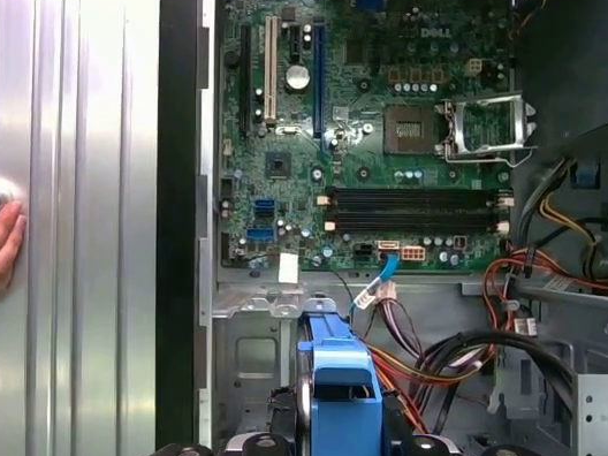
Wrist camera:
Give me the direct distance from the spot at 226,107 to the spot at 552,105. [cm] Round it.
25 centimetres
Checking: how far is the spot at 22,366 from my camera right now (cm)? Round it.
39 centimetres
What's the distance to the spot at 479,257 from the camera position (cm)? Round it.
38 centimetres
